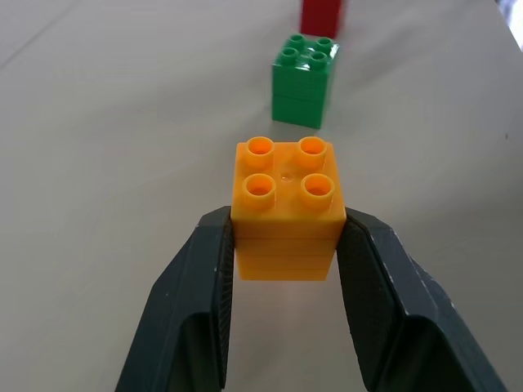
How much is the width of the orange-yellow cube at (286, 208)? roughly 1.2 in
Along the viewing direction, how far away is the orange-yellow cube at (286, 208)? roughly 3.6 in
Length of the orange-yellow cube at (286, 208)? roughly 1.8 in
